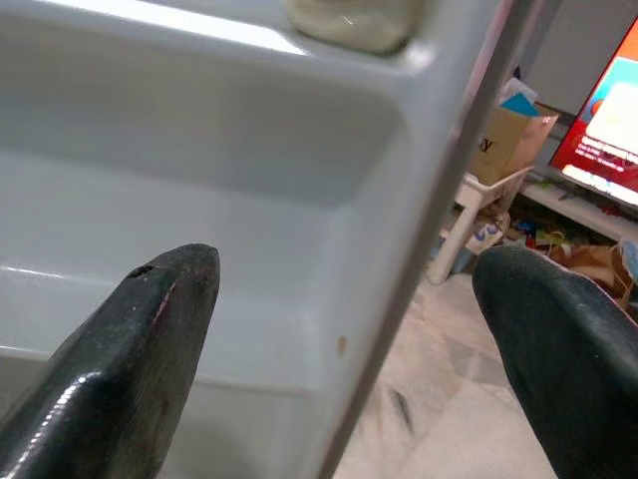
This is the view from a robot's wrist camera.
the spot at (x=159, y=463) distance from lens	6.9 cm
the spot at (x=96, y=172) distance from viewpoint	21.0 cm
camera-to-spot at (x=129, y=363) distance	5.8 cm
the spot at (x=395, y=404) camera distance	98.1 cm
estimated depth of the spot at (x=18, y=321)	24.0 cm
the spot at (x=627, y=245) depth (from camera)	115.3 cm
